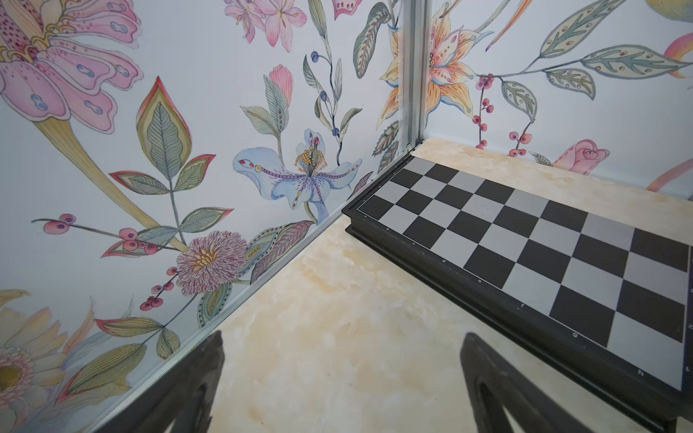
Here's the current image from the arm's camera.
sensor-to-point at (621,121) distance = 32.5cm
camera depth of the point at (173,171) = 25.6cm
3D distance between the point at (73,344) and the point at (187,81) = 27.5cm
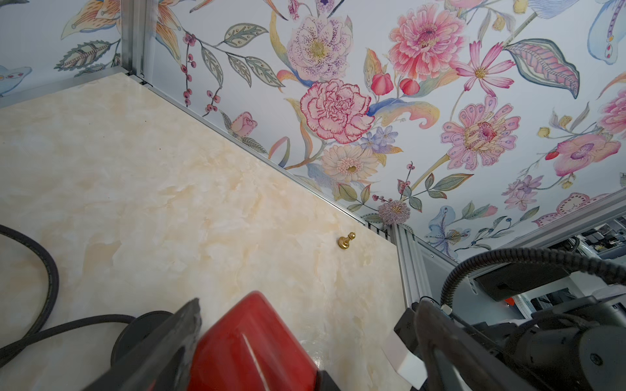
sensor-to-point at (454,320) distance = 20.7cm
camera depth of the point at (289,355) = 10.7cm
3D distance between the point at (262,184) and the point at (361,255) = 25.7cm
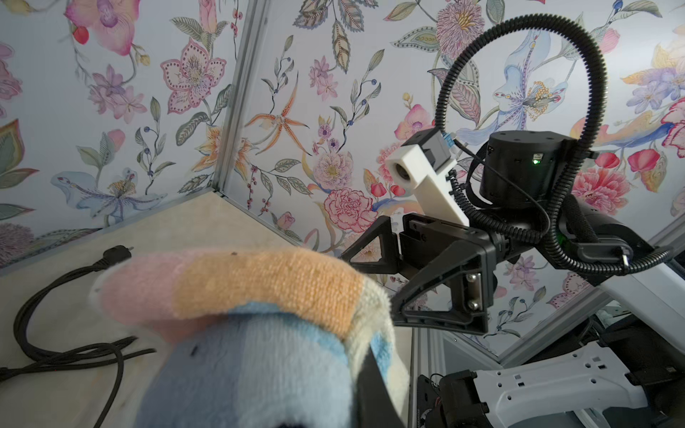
sensor-to-point at (334,272) distance = 8.1cm
camera depth of the point at (485,190) = 24.0cm
3D distance between the point at (87,348) and the point at (354,386) = 48.3cm
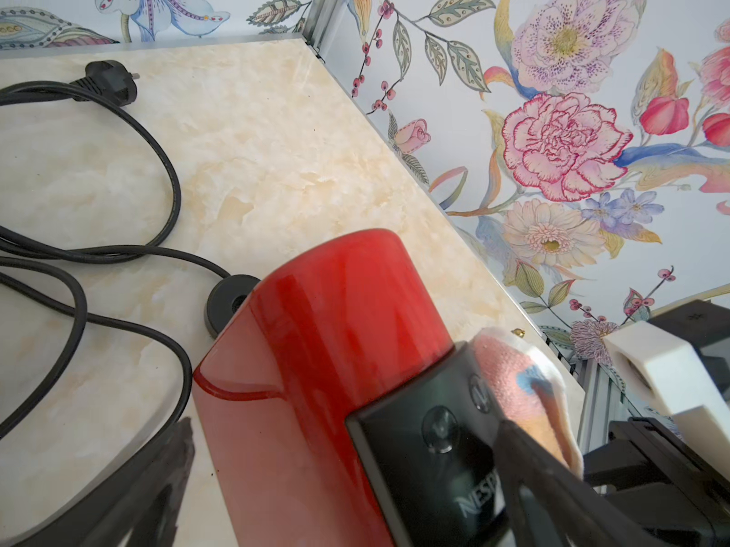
sensor-to-point at (489,151) distance = 49.8cm
camera depth of the point at (694,175) = 38.7cm
3D distance between the point at (58,452) and the point at (249,111) = 36.1cm
